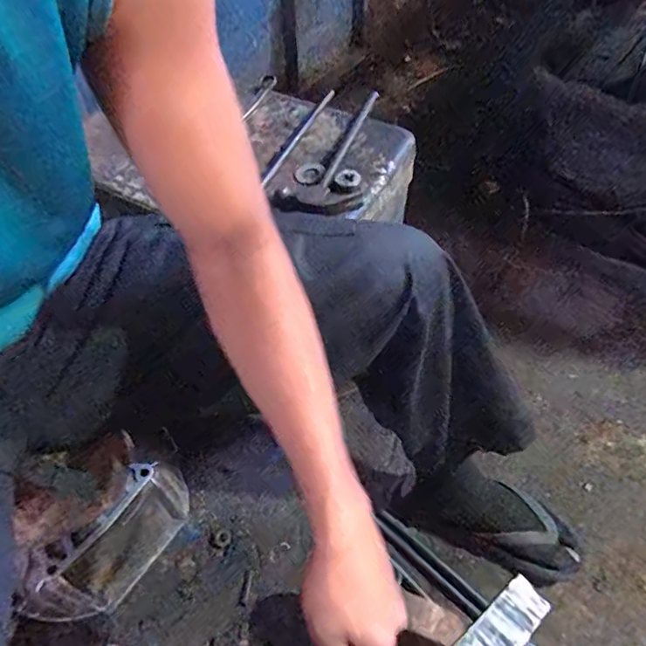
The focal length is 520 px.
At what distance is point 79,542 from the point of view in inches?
25.90

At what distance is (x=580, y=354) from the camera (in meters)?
1.001

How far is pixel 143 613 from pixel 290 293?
2.003 feet

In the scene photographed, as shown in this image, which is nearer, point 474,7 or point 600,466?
point 600,466

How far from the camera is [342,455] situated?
0.398m

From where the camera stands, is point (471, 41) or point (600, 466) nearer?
point (600, 466)

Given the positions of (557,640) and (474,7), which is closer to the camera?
(557,640)

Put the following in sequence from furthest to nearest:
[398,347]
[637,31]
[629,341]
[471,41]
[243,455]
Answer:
[471,41]
[637,31]
[629,341]
[243,455]
[398,347]

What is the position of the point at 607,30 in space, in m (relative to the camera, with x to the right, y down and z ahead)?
(0.814, -0.839, 1.490)

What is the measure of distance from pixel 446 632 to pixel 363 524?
0.987ft

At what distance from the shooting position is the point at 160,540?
77.6cm

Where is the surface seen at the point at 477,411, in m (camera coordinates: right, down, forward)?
(0.184, 0.106, 0.623)

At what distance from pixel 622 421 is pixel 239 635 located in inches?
28.43

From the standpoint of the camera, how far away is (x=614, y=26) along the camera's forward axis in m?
1.469

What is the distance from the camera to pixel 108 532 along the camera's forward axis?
2.221 feet

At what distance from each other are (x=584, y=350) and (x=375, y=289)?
69.1 centimetres

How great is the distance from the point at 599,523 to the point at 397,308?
582 millimetres

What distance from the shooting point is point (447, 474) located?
0.792m

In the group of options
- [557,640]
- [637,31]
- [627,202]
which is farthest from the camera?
[637,31]

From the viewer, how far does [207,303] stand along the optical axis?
0.409 meters

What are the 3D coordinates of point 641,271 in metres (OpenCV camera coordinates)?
(0.666, -0.107, 1.089)

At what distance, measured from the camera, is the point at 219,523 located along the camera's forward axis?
819 millimetres

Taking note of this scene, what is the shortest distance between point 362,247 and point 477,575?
54.6 cm
